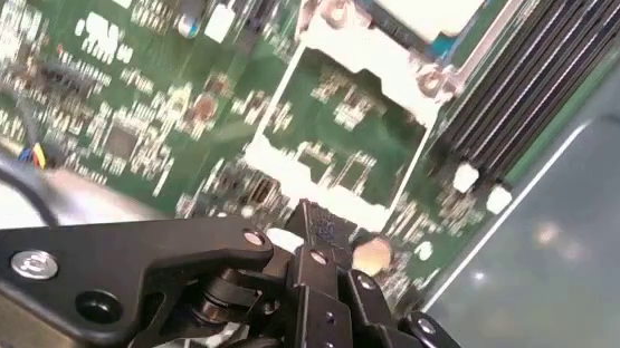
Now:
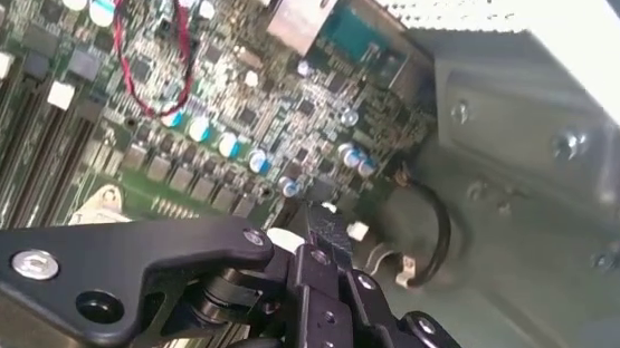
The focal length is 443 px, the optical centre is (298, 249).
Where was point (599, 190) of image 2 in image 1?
out of view
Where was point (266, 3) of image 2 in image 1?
out of view
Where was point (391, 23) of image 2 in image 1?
out of view
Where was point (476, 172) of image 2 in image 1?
out of view
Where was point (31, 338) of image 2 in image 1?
on the gripper
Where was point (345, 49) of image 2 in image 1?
out of view
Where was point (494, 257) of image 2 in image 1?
out of view
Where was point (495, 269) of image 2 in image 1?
out of view
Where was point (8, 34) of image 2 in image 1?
out of view
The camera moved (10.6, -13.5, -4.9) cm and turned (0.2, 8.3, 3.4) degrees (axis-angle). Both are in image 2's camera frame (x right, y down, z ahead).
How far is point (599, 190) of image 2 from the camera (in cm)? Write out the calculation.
In image 1: out of view, so can't triangulate
Depth ≈ 10.2 cm
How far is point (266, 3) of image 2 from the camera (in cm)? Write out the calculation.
In image 1: out of view, so can't triangulate
Depth ≈ 15.1 cm
